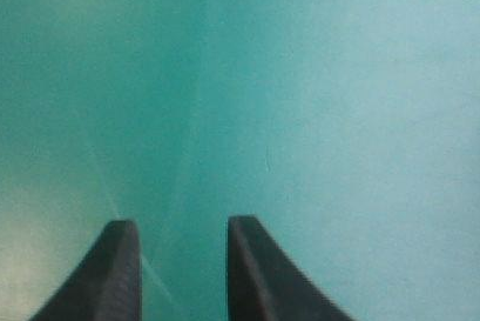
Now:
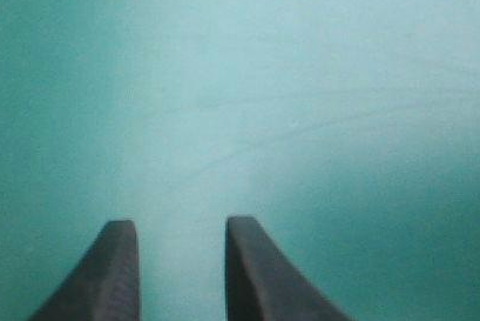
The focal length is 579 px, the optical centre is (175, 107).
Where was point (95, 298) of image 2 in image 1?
on the gripper
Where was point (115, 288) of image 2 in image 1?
on the gripper
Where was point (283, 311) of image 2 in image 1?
on the gripper
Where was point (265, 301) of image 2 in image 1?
on the gripper
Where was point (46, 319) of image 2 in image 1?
on the gripper
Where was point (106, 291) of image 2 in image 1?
on the gripper
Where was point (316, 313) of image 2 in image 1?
on the gripper
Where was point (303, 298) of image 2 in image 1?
on the gripper
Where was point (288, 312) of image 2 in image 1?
on the gripper
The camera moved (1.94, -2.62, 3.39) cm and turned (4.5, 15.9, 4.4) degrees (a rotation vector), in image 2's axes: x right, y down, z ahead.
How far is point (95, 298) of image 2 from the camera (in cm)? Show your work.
In image 1: it moves with the camera, so can't triangulate
Estimated depth ≈ 8.6 cm
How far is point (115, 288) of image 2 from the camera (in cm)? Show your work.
In image 1: it moves with the camera, so can't triangulate
Estimated depth ≈ 9.1 cm
